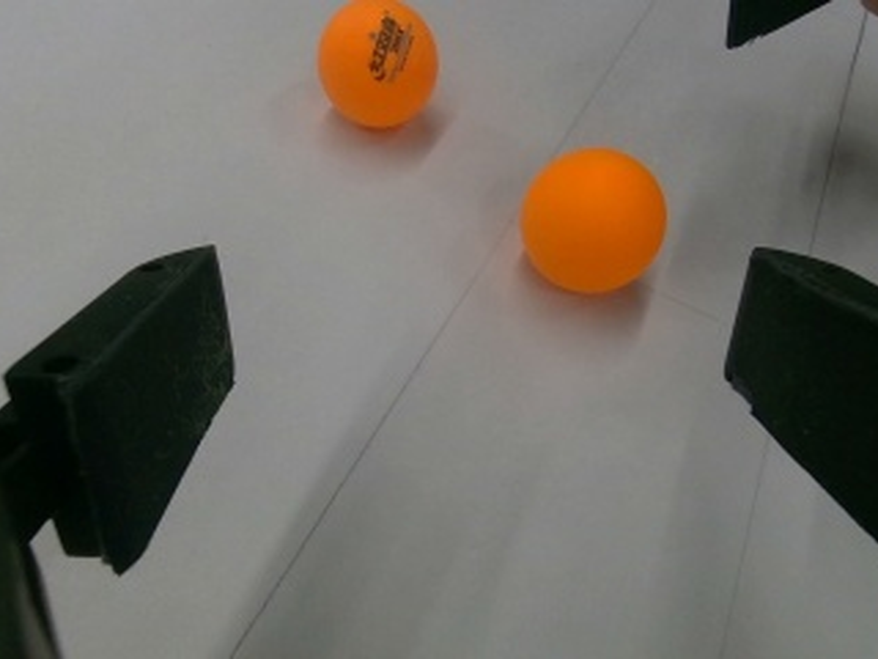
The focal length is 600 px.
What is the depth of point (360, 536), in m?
0.135
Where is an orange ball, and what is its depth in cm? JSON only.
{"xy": [380, 50], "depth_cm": 18.0}
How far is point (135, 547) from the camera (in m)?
0.073
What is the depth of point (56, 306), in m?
0.158
